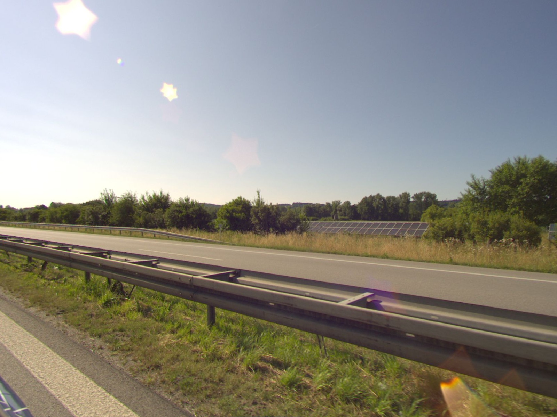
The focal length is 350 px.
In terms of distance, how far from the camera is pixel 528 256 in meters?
18.5

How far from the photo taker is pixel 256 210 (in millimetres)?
33373

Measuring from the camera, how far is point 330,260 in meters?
13.9

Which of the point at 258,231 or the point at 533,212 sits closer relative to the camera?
the point at 258,231

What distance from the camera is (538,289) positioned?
8095 millimetres

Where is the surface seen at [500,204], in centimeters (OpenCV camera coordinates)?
(4288, -82, 6886)

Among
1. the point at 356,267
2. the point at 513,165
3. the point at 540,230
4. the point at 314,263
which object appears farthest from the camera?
the point at 513,165

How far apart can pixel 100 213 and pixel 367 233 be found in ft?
138

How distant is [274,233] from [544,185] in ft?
211

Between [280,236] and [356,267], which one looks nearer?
[356,267]

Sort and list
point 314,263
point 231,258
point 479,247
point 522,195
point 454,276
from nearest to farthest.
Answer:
point 454,276
point 314,263
point 231,258
point 479,247
point 522,195

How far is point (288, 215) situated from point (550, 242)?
59.2 feet

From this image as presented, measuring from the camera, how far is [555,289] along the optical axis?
8154mm

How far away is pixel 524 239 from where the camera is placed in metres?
21.1

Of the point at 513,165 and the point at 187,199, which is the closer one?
the point at 187,199

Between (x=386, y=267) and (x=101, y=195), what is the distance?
181 feet

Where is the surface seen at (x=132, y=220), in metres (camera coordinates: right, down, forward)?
(-20.36, 1.62, 47.49)

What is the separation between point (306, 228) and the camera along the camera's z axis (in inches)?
1266

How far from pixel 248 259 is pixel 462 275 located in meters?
7.13

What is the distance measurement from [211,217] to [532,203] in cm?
5930

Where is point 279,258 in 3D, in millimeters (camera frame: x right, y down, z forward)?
(31, 1985, 14152)

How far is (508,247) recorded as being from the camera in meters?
21.7

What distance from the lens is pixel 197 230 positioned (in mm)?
36738
